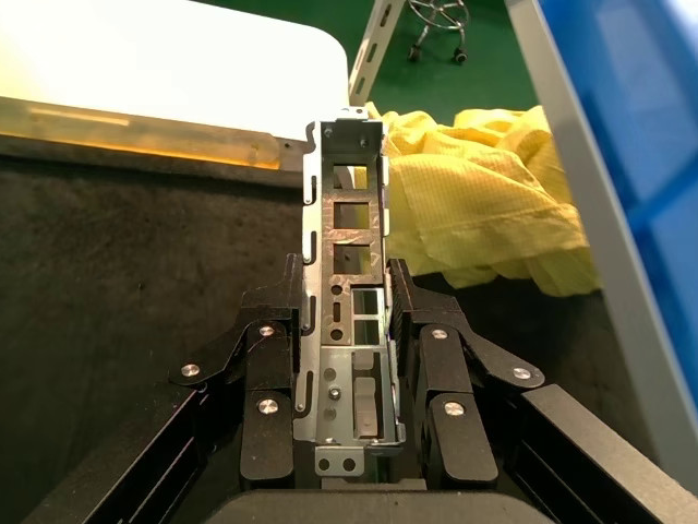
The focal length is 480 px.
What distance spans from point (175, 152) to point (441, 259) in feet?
0.998

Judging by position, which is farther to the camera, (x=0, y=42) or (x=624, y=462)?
(x=0, y=42)

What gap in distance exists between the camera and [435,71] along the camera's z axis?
2.074 meters

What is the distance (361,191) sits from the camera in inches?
6.25

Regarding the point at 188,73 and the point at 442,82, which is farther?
the point at 442,82

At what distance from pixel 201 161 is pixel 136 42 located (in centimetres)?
18.7

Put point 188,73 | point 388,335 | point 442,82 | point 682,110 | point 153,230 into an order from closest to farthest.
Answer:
1. point 388,335
2. point 682,110
3. point 153,230
4. point 188,73
5. point 442,82

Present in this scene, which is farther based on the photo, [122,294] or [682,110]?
[122,294]

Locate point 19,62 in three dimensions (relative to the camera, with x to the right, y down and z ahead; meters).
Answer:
(-0.323, -0.195, 0.447)

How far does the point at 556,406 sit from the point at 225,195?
0.389m

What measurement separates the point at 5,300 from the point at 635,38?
1.341 ft

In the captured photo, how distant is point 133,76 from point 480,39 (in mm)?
2178

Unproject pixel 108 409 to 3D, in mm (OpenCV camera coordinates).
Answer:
(-169, 104, 323)

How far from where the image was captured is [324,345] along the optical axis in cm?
13.5

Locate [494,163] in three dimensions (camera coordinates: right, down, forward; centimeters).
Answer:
(16.3, -11.1, 54.4)

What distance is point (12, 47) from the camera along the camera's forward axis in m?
0.453

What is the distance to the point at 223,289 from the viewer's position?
1.290ft

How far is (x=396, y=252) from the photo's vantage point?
0.559 meters

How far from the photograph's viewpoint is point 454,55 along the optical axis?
2174 mm

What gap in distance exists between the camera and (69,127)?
1.383 ft

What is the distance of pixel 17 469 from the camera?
289 mm

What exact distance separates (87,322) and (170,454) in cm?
31.1

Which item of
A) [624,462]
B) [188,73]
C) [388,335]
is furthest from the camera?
[188,73]
